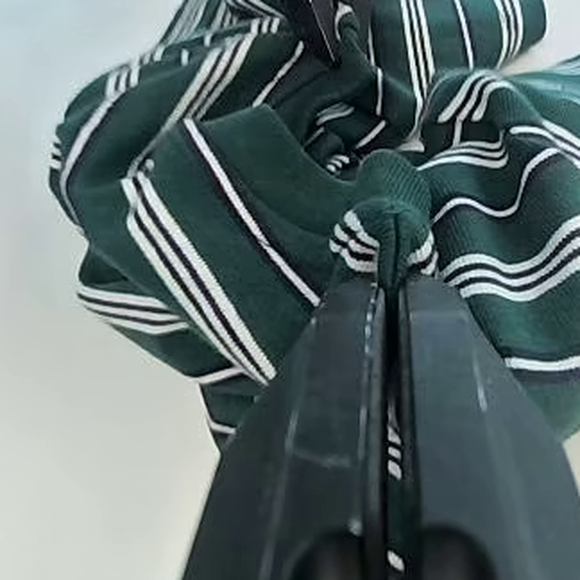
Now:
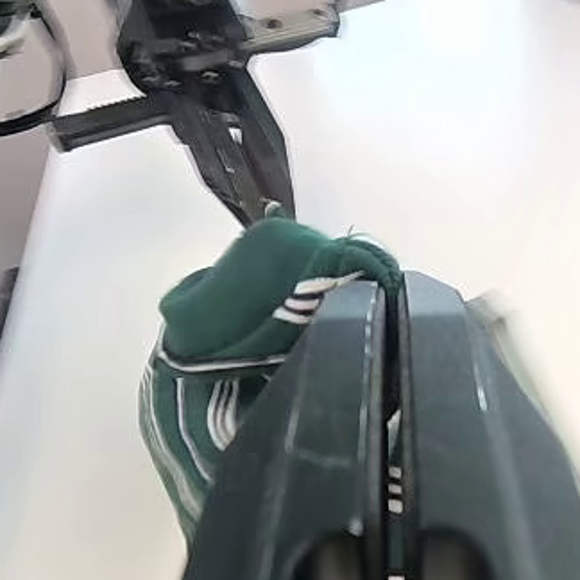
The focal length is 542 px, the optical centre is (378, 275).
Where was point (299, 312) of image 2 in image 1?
moved
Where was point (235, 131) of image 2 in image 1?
moved
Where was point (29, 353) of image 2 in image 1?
out of view
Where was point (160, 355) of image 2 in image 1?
moved
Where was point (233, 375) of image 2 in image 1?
moved
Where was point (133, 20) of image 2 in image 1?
out of view
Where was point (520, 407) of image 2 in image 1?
on the gripper
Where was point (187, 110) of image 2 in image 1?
moved
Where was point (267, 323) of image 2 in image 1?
moved
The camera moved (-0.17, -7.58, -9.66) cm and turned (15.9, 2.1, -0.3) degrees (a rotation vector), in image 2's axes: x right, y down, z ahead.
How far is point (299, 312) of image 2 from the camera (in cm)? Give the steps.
Same point in image 1: it moved, so can't triangulate
Depth ≈ 10.9 cm
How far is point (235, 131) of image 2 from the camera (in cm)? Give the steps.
Same point in image 1: it moved, so can't triangulate
Depth ≈ 22.3 cm
